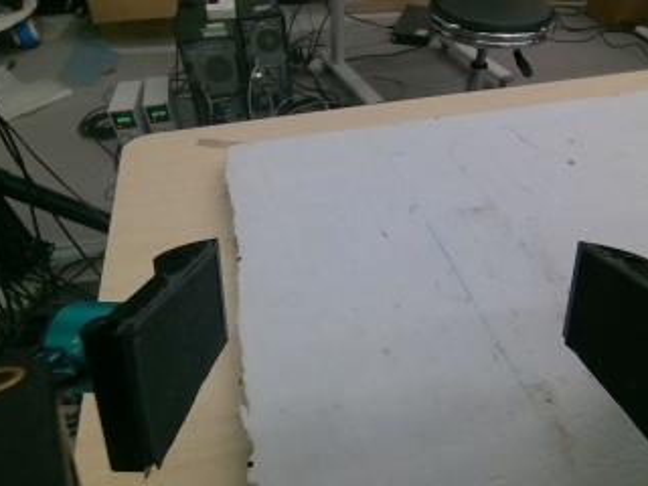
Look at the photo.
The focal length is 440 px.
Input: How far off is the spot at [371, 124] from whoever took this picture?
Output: 417 mm.
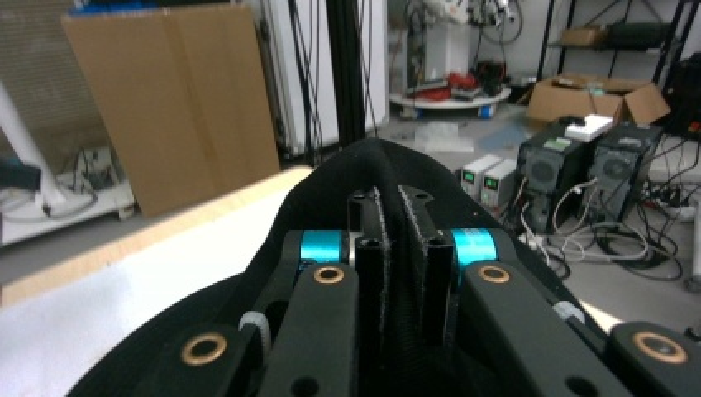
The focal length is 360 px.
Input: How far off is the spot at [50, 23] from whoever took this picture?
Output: 1745 mm.
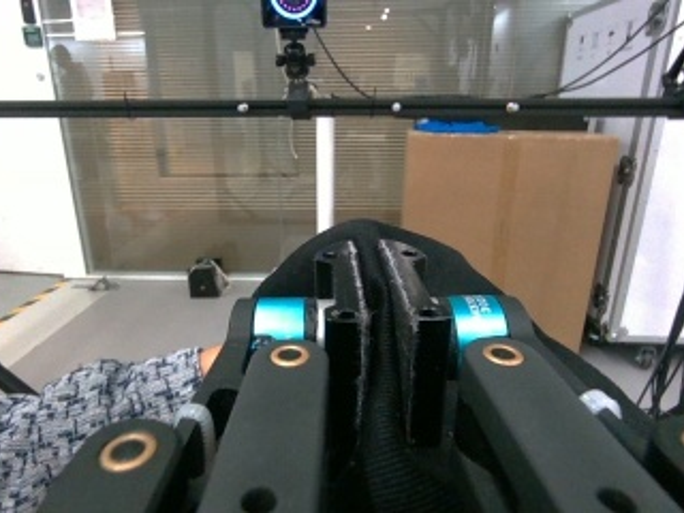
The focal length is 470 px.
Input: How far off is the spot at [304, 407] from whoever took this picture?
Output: 60 mm.
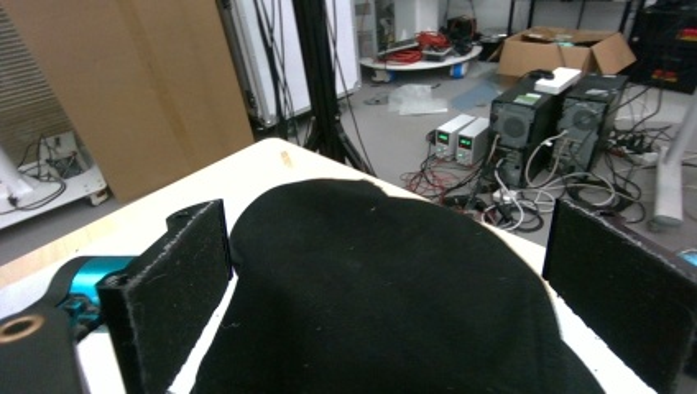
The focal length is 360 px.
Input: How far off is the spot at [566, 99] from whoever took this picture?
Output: 1320 mm.
